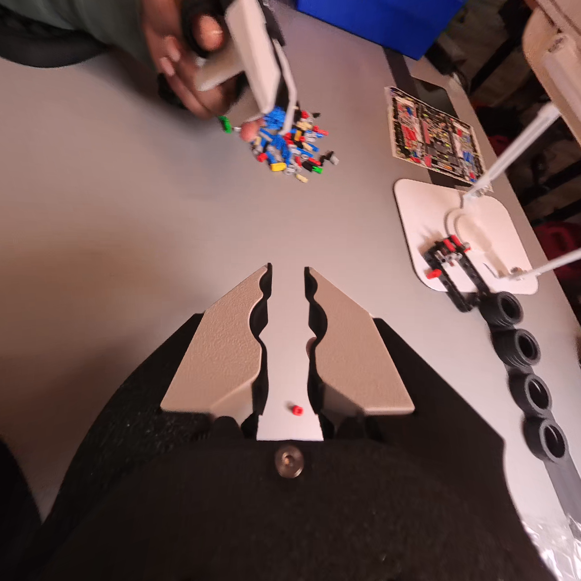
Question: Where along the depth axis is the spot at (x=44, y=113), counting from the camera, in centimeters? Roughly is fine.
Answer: Approximately 22 cm

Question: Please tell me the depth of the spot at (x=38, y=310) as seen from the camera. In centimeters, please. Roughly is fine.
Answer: Approximately 17 cm

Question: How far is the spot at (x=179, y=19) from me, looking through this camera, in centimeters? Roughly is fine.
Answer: Approximately 18 cm

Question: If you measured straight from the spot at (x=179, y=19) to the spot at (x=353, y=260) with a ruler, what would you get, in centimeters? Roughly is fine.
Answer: Approximately 25 cm

